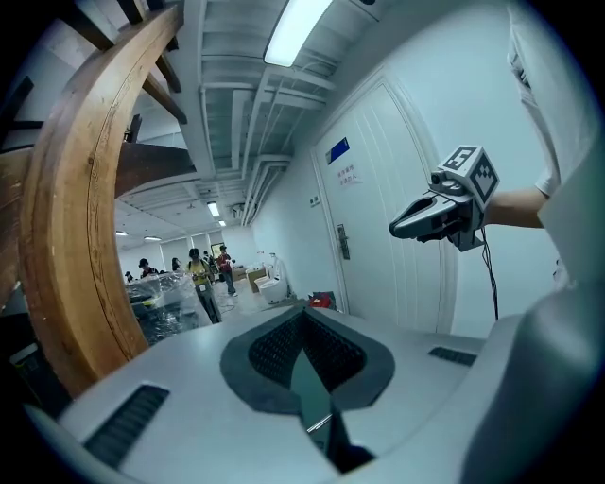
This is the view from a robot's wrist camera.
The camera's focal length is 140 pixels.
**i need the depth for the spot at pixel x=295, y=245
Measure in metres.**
The spot at pixel x=295, y=245 sits about 2.535 m away.

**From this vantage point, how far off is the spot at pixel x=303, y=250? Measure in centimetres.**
The camera is 227.4 cm from the spot at pixel x=303, y=250.

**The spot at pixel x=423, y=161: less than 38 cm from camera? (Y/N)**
N.

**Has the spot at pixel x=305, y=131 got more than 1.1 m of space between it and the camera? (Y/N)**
Y.

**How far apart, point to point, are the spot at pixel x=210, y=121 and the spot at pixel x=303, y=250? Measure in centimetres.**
The distance is about 217.6 cm.

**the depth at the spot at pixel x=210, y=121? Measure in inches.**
It's roughly 46.4 in from the lens.

